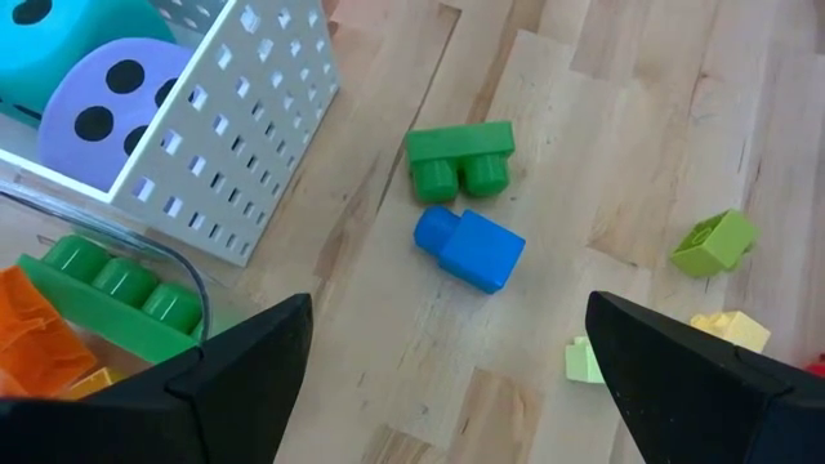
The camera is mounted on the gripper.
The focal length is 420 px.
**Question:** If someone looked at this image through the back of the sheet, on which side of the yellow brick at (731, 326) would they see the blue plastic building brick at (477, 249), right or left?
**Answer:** Right

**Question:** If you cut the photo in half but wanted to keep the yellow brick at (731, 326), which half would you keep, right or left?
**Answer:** Right

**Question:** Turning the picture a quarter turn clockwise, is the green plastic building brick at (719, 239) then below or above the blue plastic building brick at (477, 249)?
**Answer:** Below

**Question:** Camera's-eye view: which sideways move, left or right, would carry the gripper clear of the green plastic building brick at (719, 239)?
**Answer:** Left

